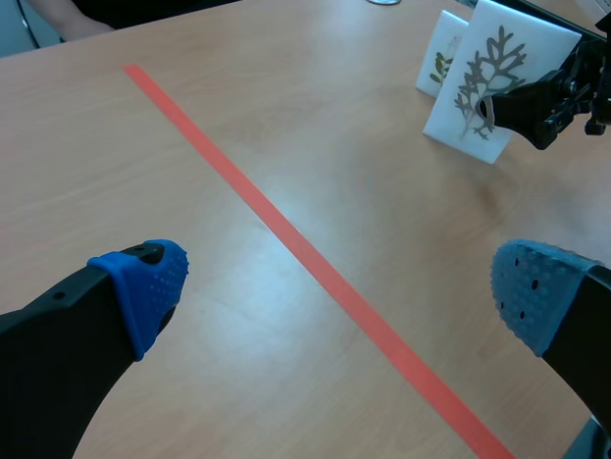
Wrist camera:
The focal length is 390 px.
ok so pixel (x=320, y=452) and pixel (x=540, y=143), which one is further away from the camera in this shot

The farther one is pixel (x=540, y=143).

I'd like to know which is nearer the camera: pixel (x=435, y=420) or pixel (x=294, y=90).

Pixel (x=435, y=420) is in front.

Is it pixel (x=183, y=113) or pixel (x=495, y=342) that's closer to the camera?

Going with pixel (x=495, y=342).

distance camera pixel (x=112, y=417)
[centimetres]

The camera is 25.1 cm from pixel (x=112, y=417).

